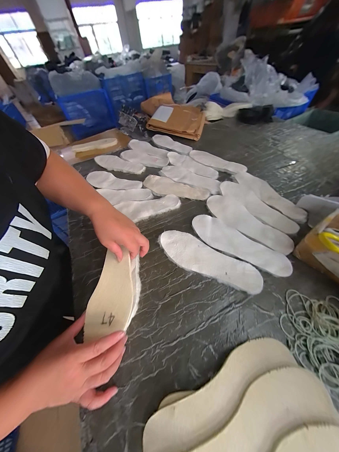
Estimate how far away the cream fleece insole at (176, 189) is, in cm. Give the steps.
Edge pixels: (142, 182), (209, 196)
Actual span ≈ 25.3 cm
Span in pixels = √((209 - 142)² + (196 - 182)²) = 68 px
Focal length ≈ 140 px
Depth = focal length × actual span / span in pixels = 140 × 25.3 / 68 = 52.1 cm
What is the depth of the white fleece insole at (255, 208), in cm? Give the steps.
Edge pixels: (222, 182), (296, 233)
Actual span ≈ 28.6 cm
Span in pixels = √((296 - 222)² + (233 - 182)²) = 90 px
Depth = focal length × actual span / span in pixels = 140 × 28.6 / 90 = 44.5 cm
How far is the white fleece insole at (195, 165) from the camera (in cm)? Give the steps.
Edge pixels: (167, 155), (218, 175)
Actual span ≈ 23.7 cm
Span in pixels = √((218 - 167)² + (175 - 155)²) = 55 px
Depth = focal length × actual span / span in pixels = 140 × 23.7 / 55 = 60.3 cm
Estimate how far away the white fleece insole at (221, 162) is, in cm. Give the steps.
Edge pixels: (189, 152), (245, 172)
Actual span ≈ 25.6 cm
Span in pixels = √((245 - 189)² + (172 - 152)²) = 59 px
Depth = focal length × actual span / span in pixels = 140 × 25.6 / 59 = 60.7 cm
